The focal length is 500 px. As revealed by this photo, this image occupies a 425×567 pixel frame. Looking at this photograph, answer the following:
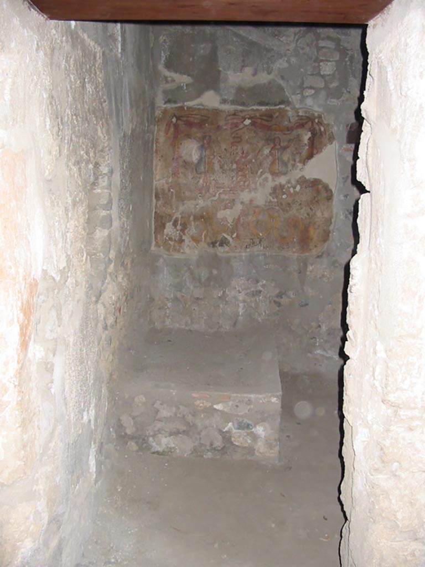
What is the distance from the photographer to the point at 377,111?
4.99ft

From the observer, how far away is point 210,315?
4172 mm

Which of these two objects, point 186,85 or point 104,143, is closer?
point 104,143

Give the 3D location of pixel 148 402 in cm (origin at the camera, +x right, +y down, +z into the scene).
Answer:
(-38, 72, 299)

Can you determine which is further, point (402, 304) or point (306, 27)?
point (306, 27)

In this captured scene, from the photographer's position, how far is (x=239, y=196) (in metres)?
3.98

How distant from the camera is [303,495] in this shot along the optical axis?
2.75 metres

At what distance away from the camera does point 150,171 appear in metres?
3.85

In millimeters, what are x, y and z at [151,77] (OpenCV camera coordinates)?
(-453, -1528, 3684)

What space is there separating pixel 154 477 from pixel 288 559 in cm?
87

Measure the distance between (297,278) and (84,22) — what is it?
8.62 ft

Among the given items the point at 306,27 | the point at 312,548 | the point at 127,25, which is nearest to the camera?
the point at 312,548

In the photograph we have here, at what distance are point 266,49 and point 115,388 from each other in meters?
2.74

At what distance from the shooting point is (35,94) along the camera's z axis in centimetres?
152

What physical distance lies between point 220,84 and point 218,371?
2188 mm

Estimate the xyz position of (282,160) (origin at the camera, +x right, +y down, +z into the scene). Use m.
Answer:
(0.55, -0.97, 3.93)

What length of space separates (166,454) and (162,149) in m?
2.30

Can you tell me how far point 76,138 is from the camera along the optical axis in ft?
6.46

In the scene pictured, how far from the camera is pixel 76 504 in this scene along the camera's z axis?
2.08 metres

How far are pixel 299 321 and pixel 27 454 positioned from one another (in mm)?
2950

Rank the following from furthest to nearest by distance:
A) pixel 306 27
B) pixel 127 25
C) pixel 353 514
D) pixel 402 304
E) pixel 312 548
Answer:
pixel 306 27
pixel 127 25
pixel 312 548
pixel 353 514
pixel 402 304

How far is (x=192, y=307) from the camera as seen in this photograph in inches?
164

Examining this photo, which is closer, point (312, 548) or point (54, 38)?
point (54, 38)
